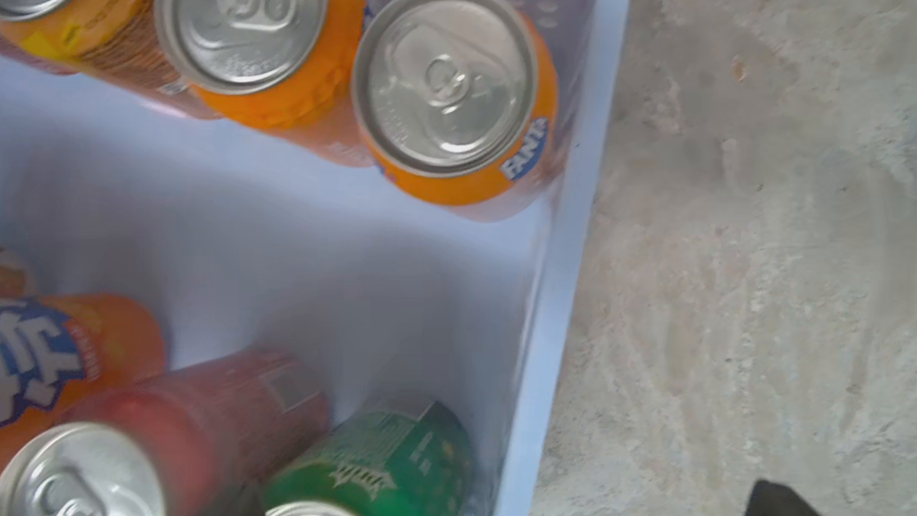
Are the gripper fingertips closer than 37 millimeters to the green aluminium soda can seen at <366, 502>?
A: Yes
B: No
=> B
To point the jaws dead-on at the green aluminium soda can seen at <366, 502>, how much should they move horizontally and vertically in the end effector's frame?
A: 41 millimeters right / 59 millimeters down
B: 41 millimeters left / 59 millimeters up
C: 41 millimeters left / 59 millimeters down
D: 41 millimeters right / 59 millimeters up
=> C
